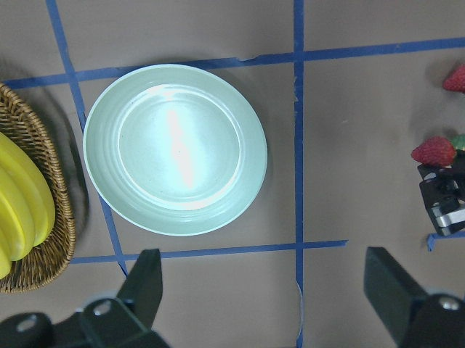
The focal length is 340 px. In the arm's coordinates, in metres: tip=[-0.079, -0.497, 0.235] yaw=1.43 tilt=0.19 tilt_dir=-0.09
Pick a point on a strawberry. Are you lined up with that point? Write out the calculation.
Strawberry: at (437, 151)
Spot straight below the gripper: (250, 129)
Gap right in the image ≈ 0.171 m
Gap up in the image ≈ -0.011 m
Image right, in the arm's axes = (cos(yaw), sin(yaw)) = (cos(1.43), sin(1.43)) = (0.140, 0.990)
Image up, in the arm's axes = (-sin(yaw), cos(yaw)) = (-0.990, 0.140)
Move = gap right × image right + gap up × image up = 0.171 × (0.140, 0.990) + (-0.011) × (-0.990, 0.140) = (0.035, 0.168) m
Target = tip + move = (-0.079, -0.497) + (0.035, 0.168) = (-0.044, -0.329) m
Length of the move = √(0.035² + 0.168²) = 0.172 m
Lined up (within 0.02 m)? 0.172 ≥ 0.02, so no
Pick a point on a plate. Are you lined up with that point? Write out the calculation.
Plate: at (175, 143)
Spot straight below the gripper: (250, 129)
Gap right in the image ≈ -0.082 m
Gap up in the image ≈ -0.017 m
Image right, in the arm's axes = (cos(yaw), sin(yaw)) = (cos(1.43), sin(1.43)) = (0.140, 0.990)
Image up, in the arm's axes = (-sin(yaw), cos(yaw)) = (-0.990, 0.140)
Move = gap right × image right + gap up × image up = -0.082 × (0.140, 0.990) + (-0.017) × (-0.990, 0.140) = (0.005, -0.084) m
Target = tip + move = (-0.079, -0.497) + (0.005, -0.084) = (-0.074, -0.581) m
Length of the move = √(0.005² + (-0.084)²) = 0.084 m
Lined up (within 0.02 m)? 0.084 ≥ 0.02, so no
